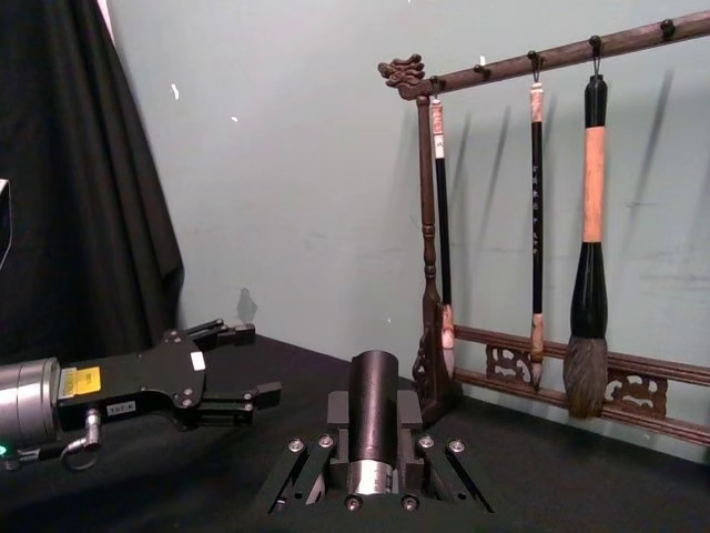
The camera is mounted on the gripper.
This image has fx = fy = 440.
**Question:** camera to the surface at 523,78 distance pls
(a) 20.8 centimetres (b) 39.2 centimetres (c) 11.0 centimetres (d) 5.8 centimetres
**Answer:** b

**Question:** please estimate depth for the surface at 44,219
(a) 48.6 centimetres (b) 83.7 centimetres (c) 144.3 centimetres
**Answer:** b

**Question:** Between the surface at 314,327 and the surface at 523,78, how far is it?
(a) 43.8 centimetres (b) 79.7 centimetres (c) 145.2 centimetres (d) 24.1 centimetres
**Answer:** a

**Question:** At what distance from the camera does the surface at 314,327 appear?
(a) 67.1 centimetres (b) 18.5 centimetres (c) 43.7 centimetres (d) 28.5 centimetres
**Answer:** a

**Question:** How distant is the surface at 59,373 from the surface at 256,281?
(a) 45.6 centimetres (b) 14.7 centimetres (c) 25.9 centimetres
**Answer:** a

